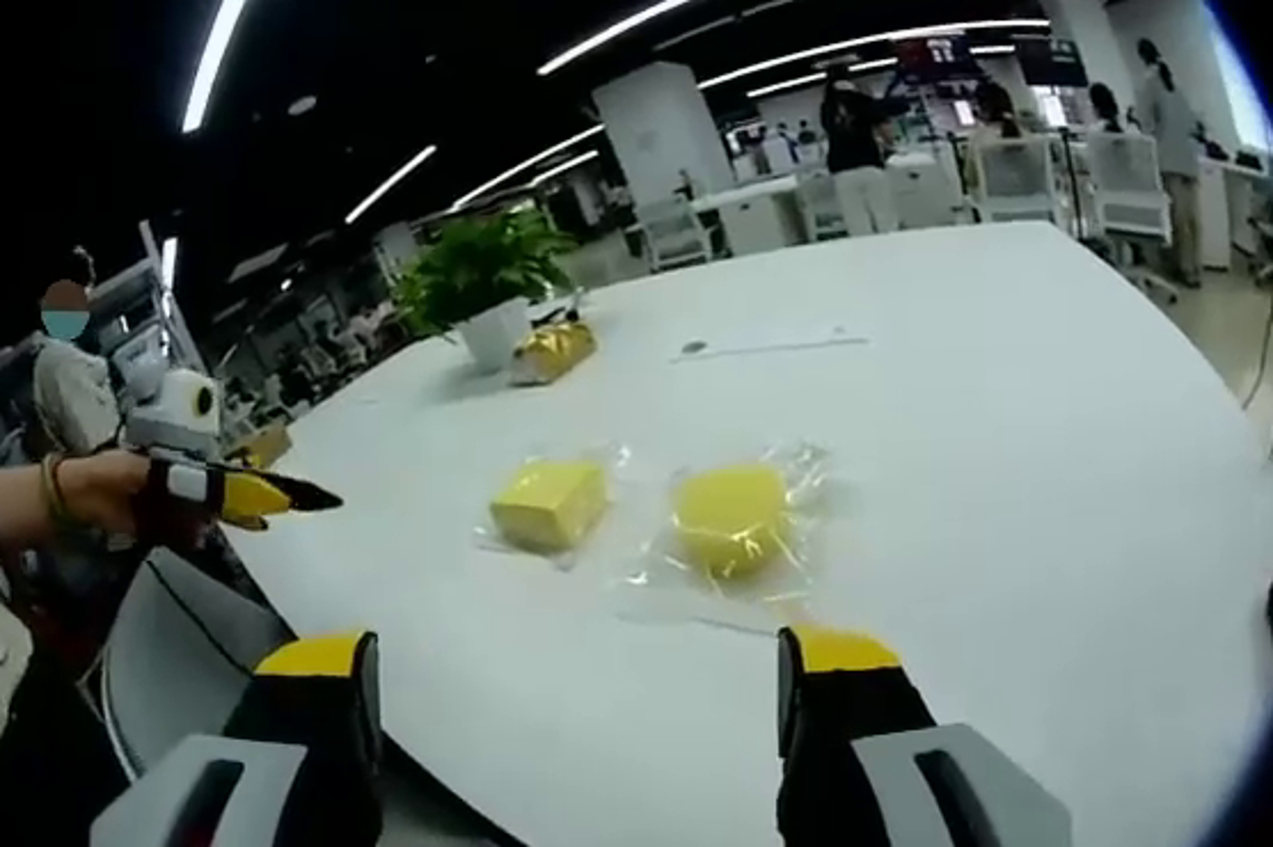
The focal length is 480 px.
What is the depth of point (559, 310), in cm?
124.6
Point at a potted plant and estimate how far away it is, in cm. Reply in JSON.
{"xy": [472, 285], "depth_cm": 89.3}
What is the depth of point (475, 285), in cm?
89.9
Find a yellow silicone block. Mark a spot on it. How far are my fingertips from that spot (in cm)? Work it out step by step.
Where the fingertips would meet: at (616, 623), depth ≈ 12.8 cm
Yellow silicone block: at (550, 507), depth ≈ 38.2 cm
Ahead = object depth − fingertip depth = 38.2 − 12.8 = 25.4 cm
Right of the fingertips ≈ -3.1 cm
Down from the fingertips ≈ 0.9 cm
Straight-line distance = √(ahead² + right² + down²) = √(25.4² + (-3.1)² + 0.9²) = 25.6 cm
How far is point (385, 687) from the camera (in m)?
0.31
